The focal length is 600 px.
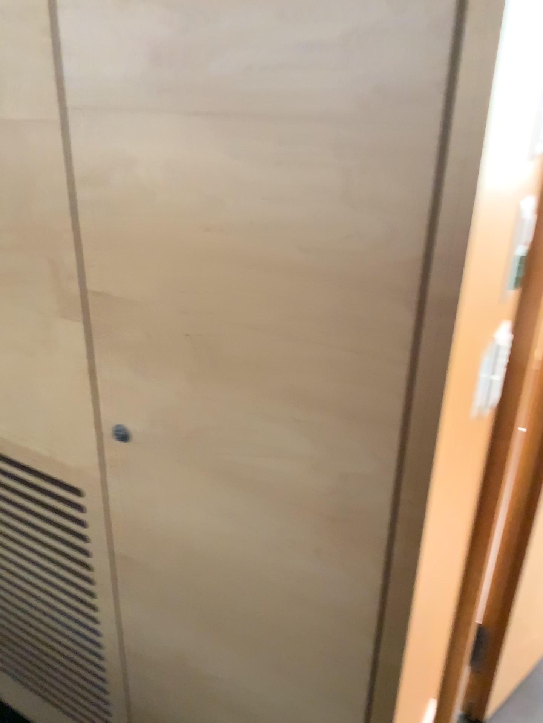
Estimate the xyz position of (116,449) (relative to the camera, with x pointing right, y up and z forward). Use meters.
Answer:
(-0.27, -0.16, 1.04)

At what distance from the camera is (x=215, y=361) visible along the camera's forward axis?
851 mm

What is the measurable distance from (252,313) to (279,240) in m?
0.11

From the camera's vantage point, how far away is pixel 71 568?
1.26 metres

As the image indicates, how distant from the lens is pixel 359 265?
27.2 inches

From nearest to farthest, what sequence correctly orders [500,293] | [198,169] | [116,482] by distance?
[198,169] < [500,293] < [116,482]

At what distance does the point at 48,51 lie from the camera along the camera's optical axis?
2.67ft

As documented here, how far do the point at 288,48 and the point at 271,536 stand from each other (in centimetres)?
66

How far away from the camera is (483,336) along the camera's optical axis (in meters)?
0.91

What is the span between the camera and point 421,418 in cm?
72

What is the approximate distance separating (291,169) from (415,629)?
0.81 m

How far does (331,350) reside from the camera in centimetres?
75

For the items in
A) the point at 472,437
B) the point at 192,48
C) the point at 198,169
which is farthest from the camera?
the point at 472,437

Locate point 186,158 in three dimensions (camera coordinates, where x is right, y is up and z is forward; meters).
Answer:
(-0.11, 0.25, 0.76)

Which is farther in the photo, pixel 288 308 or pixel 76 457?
pixel 76 457

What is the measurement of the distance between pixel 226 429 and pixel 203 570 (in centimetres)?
30

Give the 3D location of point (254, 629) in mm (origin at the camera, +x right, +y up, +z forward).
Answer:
(-27, -466, 1012)

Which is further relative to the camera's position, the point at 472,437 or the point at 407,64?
the point at 472,437

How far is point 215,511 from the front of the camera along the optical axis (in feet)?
3.15

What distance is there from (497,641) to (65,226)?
145 centimetres

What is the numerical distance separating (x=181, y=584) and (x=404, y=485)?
519 mm

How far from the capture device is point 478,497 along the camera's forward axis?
4.12ft
